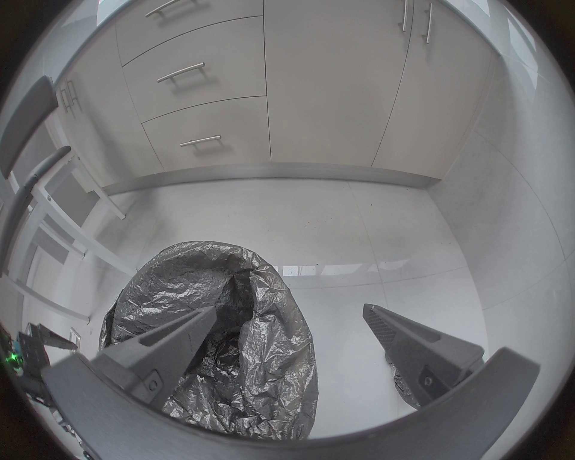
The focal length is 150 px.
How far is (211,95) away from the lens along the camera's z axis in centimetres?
32.5

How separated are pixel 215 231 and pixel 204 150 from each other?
292mm

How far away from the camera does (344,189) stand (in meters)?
0.617

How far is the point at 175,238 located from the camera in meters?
0.472

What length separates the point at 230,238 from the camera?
476 mm

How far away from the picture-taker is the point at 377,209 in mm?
556

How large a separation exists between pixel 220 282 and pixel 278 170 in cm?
54.2

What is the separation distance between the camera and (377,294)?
0.376m

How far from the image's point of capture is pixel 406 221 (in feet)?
1.723

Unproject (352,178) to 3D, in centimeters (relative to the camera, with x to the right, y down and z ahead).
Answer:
(29.3, -23.2, 64.4)

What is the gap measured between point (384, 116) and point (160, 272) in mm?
648

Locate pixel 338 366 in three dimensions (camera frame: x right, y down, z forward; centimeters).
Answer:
(11.9, 31.7, 27.8)

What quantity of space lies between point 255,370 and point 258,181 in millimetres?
633

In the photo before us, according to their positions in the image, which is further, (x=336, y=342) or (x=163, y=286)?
(x=336, y=342)

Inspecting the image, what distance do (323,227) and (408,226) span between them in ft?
1.165

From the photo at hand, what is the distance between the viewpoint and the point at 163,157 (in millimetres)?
470

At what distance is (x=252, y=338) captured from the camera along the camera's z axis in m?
0.123

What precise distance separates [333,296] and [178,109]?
2.331 feet

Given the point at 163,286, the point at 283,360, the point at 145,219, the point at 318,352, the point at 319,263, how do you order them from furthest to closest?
1. the point at 145,219
2. the point at 319,263
3. the point at 318,352
4. the point at 163,286
5. the point at 283,360

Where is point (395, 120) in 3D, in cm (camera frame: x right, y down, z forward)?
(34.7, -35.0, 37.1)

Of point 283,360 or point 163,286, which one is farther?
point 163,286

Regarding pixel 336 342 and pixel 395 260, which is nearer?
pixel 336 342

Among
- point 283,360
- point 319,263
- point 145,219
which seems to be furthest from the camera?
point 145,219
